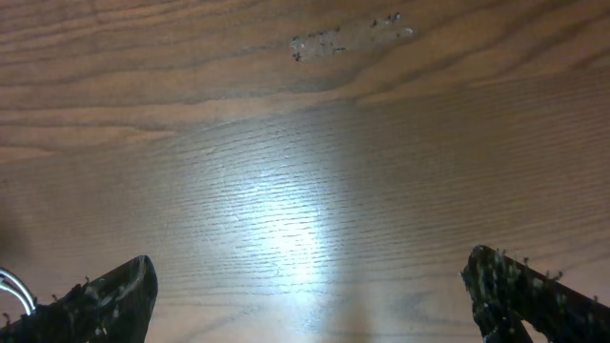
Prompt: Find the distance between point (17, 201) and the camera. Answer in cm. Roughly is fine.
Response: 27 centimetres

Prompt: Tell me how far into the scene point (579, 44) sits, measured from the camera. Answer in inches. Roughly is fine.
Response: 8 inches

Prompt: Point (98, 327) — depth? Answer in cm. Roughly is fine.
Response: 7 centimetres

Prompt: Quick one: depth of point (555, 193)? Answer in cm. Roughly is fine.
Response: 24 centimetres

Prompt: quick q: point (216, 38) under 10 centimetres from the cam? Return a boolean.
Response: false

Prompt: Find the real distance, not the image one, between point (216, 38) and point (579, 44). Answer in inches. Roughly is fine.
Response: 9 inches

